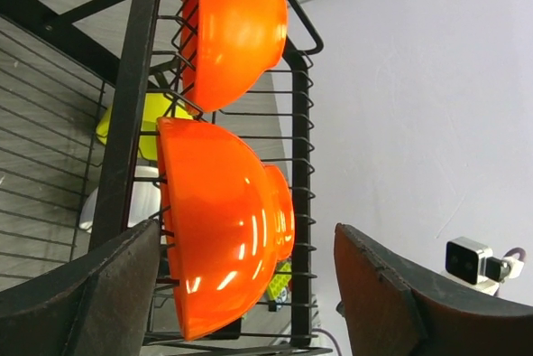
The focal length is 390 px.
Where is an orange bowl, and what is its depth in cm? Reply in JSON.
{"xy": [236, 15], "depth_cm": 20.5}
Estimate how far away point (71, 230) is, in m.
0.405
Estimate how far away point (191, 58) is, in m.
0.217
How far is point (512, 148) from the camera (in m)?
0.759
